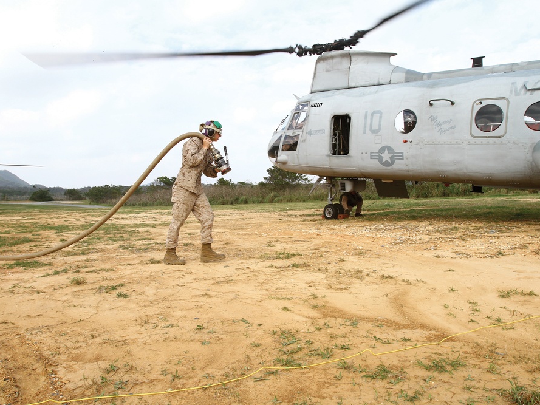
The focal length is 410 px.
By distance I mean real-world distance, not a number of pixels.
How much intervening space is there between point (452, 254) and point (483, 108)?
3.94 metres

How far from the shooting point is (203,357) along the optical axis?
2.76 meters

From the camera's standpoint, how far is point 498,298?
3.76m

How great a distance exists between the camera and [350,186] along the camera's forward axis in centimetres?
1089

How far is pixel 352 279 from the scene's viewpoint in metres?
4.55

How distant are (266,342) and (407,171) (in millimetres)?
7272

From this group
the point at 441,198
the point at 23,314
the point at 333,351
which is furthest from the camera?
the point at 441,198

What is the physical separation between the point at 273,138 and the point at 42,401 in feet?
32.5

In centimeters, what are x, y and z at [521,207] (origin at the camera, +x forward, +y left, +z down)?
(1194, -734, 16)

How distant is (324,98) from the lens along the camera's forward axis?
10604 mm

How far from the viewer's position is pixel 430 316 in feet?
11.2

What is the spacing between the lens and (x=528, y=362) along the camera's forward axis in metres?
2.50

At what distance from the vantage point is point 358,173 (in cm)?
1007

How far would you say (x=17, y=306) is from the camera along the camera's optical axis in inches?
156

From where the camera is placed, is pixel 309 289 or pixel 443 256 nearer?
pixel 309 289

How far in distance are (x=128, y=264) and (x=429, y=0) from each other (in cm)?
671

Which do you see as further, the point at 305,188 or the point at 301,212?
the point at 305,188

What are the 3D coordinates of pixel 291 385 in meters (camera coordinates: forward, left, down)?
(2.36, -0.12, 1.05)

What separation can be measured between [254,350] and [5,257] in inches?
190

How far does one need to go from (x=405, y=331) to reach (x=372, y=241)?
13.9ft

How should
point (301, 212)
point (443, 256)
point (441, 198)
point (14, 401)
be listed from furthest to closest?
point (441, 198)
point (301, 212)
point (443, 256)
point (14, 401)

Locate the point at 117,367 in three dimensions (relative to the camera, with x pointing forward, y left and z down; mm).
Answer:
(2644, 976, 1058)

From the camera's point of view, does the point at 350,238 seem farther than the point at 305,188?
No
